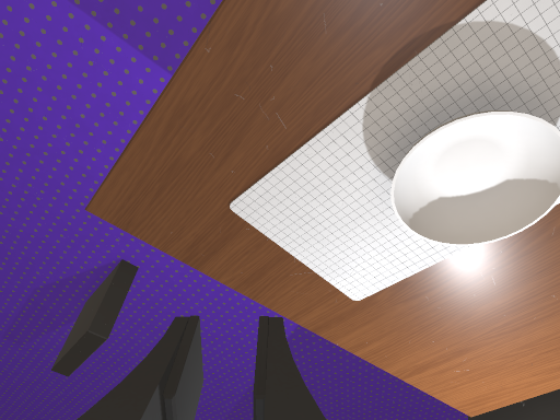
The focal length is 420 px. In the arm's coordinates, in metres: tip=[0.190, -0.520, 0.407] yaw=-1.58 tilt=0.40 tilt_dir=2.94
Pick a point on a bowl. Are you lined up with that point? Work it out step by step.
Bowl: at (478, 178)
Spot straight below the gripper: above the image
Offset right in the image ≈ 0.195 m
Offset up in the image ≈ -0.185 m
Image right, in the arm's axes = (cos(yaw), sin(yaw)) = (cos(-1.58), sin(-1.58)) = (-0.009, -1.000)
Image up, in the arm's axes = (-sin(yaw), cos(yaw)) = (1.000, -0.009)
Move = offset right * image right + offset up * image up = 0.195 * (-0.009, -1.000) + (-0.185) * (1.000, -0.009) = (-0.187, -0.193) m
Goal = tip + move = (0.190, -0.520) + (-0.187, -0.193) = (0.003, -0.713) m
Length of the move = sqrt((-0.187)^2 + (-0.193)^2) = 0.269 m
Lined up (within 0.02 m)? 0.269 >= 0.02, so no
